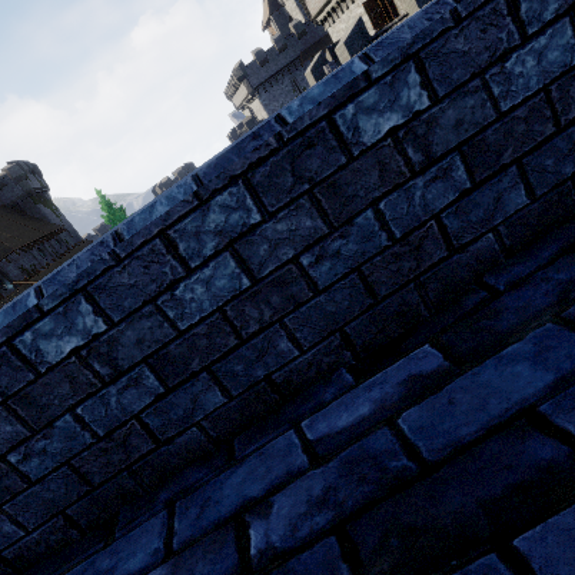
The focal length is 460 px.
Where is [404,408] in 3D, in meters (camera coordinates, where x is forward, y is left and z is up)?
(1.58, -0.39, -0.42)

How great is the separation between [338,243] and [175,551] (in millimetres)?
1333

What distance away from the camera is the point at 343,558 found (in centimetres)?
123

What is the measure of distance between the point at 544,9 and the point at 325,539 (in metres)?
1.97

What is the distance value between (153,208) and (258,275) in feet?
1.57

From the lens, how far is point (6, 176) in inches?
2004

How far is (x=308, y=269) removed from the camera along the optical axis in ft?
6.14

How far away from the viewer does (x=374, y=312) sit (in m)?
1.98

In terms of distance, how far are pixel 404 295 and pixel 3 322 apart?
1.62 meters

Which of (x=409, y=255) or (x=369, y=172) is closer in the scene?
(x=369, y=172)

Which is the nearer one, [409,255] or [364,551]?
[364,551]

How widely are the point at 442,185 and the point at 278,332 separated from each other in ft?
2.88

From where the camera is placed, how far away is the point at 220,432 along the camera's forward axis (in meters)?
1.99

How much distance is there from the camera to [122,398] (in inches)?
73.2

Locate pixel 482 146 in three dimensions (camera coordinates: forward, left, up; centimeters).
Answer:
(188, -75, 54)

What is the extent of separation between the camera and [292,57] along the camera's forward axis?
63.2 meters

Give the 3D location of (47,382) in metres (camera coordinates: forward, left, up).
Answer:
(1.78, 0.98, -0.39)

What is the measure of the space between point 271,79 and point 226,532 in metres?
68.1

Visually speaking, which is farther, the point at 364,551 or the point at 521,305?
the point at 521,305

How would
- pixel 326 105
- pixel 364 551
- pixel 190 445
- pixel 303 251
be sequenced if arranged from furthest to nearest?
pixel 190 445, pixel 303 251, pixel 326 105, pixel 364 551

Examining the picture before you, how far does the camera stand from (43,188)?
56410 millimetres

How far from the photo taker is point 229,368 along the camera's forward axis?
75.4 inches

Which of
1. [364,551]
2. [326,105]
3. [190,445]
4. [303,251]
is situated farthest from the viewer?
[190,445]
